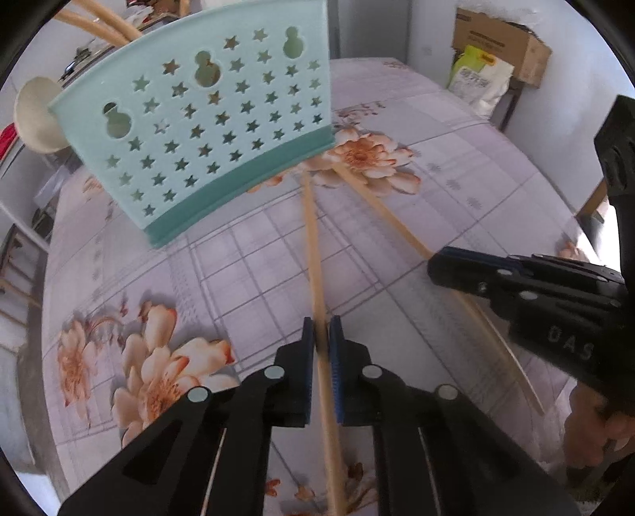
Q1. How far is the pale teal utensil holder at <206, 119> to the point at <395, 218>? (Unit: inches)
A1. Close to 5.6 inches.

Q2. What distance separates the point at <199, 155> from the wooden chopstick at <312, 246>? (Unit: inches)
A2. Approximately 3.9 inches.

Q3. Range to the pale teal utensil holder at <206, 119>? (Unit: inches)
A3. About 4.8 inches.

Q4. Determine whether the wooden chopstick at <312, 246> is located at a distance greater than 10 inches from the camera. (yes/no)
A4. No.

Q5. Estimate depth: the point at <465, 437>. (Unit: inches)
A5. 1.7 inches from the camera.

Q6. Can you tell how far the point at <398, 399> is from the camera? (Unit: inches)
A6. It's about 2.4 inches away.

